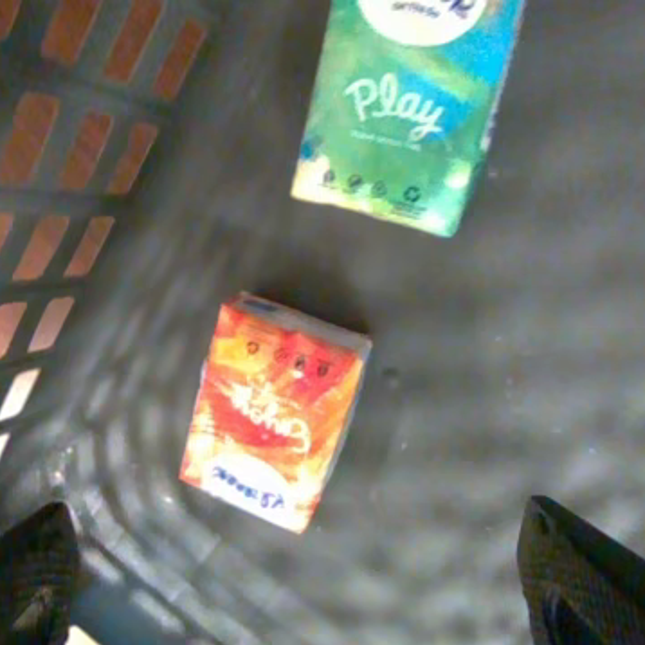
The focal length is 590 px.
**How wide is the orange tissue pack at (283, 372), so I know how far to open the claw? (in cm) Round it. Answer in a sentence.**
The span of the orange tissue pack at (283, 372) from edge to edge is 5 cm.

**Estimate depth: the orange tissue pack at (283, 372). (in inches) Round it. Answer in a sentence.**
The orange tissue pack at (283, 372) lies at roughly 8 in from the camera.

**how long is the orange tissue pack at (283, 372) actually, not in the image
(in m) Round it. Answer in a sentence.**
In the real world, the longest dimension of the orange tissue pack at (283, 372) is about 0.08 m.

